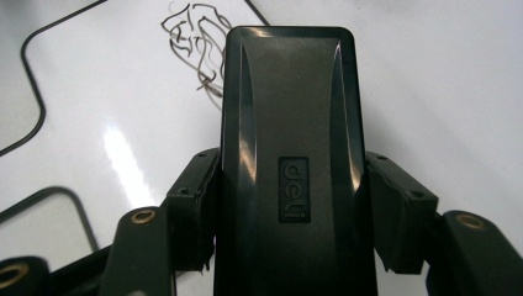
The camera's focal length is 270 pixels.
What's the distance to the small embossed logo from the camera position?
7.4 cm.

how long the small embossed logo in real life
1.8 cm.

